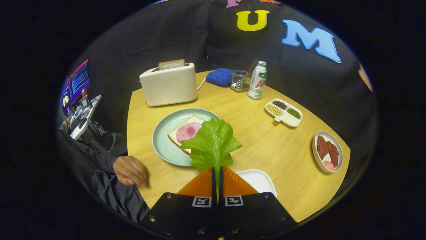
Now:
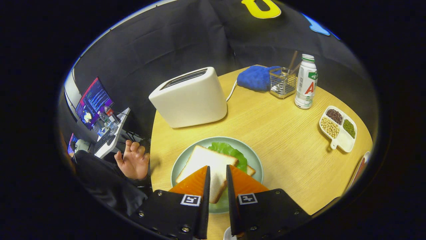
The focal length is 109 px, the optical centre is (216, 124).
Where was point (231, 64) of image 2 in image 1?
[201, 65]
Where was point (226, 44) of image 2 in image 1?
[202, 48]
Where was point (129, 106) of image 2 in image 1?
[102, 93]
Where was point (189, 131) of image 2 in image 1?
[164, 109]
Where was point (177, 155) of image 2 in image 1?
[154, 126]
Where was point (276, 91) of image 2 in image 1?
[235, 86]
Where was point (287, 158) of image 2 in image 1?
[242, 125]
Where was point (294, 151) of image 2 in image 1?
[246, 121]
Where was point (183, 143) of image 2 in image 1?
[158, 117]
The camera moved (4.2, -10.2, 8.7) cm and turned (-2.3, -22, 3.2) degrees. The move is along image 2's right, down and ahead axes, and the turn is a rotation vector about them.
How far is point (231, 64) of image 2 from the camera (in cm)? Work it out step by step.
Same point in image 1: (201, 65)
Lens distortion: too large to triangulate
Depth by eye ≈ 90.0 cm
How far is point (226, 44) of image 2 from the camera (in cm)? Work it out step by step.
Same point in image 1: (202, 48)
Lens distortion: too large to triangulate
Depth by eye ≈ 73.6 cm
